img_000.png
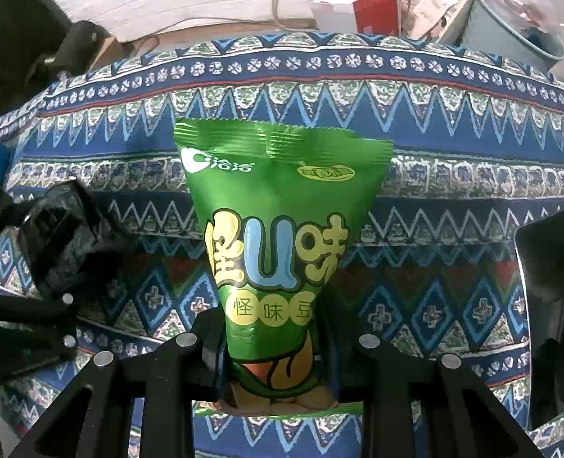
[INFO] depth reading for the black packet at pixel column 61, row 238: 5.7 in
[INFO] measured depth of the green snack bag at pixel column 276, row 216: 3.0 in
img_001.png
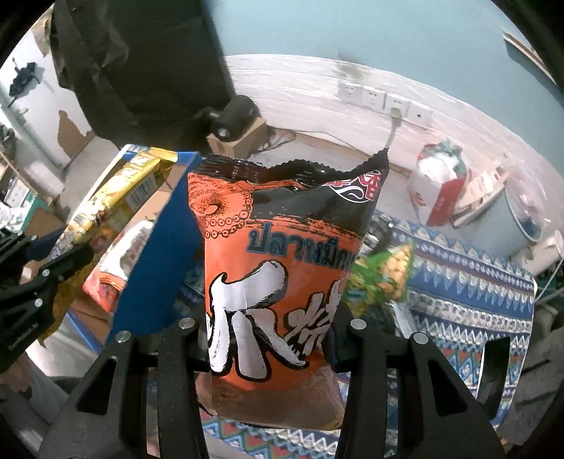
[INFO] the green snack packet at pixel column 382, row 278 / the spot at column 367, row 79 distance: 26.4 in
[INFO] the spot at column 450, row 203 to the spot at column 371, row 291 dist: 23.1 in
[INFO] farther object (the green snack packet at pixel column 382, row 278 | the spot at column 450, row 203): the spot at column 450, row 203
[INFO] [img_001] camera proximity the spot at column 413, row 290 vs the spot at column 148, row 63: the spot at column 413, row 290
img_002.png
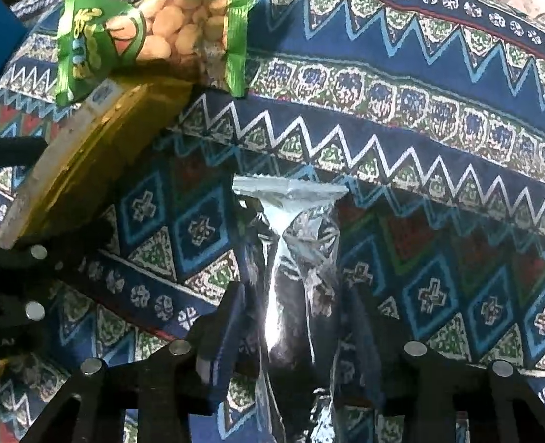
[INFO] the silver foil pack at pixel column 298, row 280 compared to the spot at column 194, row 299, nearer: the silver foil pack at pixel column 298, row 280
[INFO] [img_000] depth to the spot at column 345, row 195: 3.2 in
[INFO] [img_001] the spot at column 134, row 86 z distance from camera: 19.5 in
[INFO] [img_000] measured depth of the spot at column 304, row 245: 3.0 in
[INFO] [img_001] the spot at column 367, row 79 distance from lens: 21.6 in
